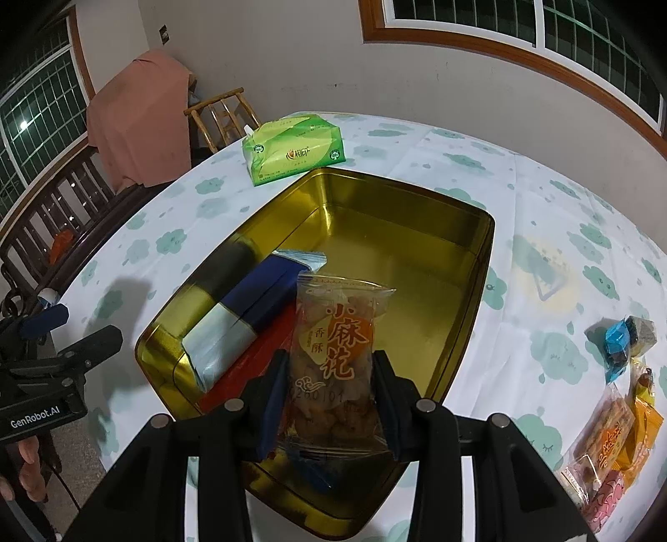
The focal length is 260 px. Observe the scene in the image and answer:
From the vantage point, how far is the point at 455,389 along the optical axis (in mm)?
145

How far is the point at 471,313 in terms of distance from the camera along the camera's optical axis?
139 mm

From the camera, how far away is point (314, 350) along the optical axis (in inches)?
4.31

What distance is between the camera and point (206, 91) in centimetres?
140.5

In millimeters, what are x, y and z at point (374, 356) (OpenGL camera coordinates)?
(20, -30, -108)

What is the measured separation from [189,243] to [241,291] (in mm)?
146

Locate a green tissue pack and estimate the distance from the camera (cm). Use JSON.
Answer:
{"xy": [292, 145], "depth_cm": 30.0}

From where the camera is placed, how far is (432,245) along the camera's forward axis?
0.219 meters

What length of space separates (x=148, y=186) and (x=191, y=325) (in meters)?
1.987

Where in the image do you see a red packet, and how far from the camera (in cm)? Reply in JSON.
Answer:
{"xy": [246, 367], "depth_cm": 15.7}

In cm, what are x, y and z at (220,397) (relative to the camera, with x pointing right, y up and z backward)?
(-7.0, -7.1, -14.6)

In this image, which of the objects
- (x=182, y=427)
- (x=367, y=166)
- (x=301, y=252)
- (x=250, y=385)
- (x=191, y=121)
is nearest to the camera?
(x=182, y=427)

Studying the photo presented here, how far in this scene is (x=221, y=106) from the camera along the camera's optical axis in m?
1.213

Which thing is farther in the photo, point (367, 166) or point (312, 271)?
point (367, 166)

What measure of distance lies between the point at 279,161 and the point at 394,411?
32.0 cm

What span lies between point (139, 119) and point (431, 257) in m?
2.035

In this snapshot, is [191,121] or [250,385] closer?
[250,385]

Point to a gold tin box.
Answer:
[467,299]

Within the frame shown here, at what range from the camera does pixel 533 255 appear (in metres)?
0.200

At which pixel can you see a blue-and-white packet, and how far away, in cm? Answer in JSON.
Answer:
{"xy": [246, 308], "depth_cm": 17.1}

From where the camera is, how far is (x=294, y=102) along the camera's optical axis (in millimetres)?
1183
